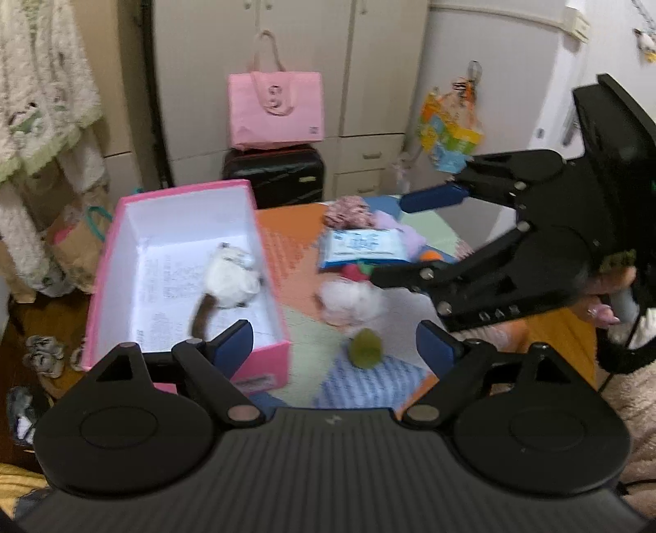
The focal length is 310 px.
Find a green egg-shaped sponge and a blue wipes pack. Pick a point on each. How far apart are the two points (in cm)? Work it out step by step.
Green egg-shaped sponge: pixel (365, 348), depth ≈ 35.2 cm
Blue wipes pack: pixel (340, 247), depth ≈ 45.4 cm
Difference in the image plane ≈ 12.6 cm
Depth difference = 45.4 - 35.2 = 10.2 cm
Straight-line distance = √(difference in the image plane² + depth difference²) = √(12.6² + 10.2²) = 16.2 cm
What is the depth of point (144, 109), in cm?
100.1
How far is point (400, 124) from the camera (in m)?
1.301
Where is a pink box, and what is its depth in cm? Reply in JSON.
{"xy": [162, 239], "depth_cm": 45.6}
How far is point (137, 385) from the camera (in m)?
0.060
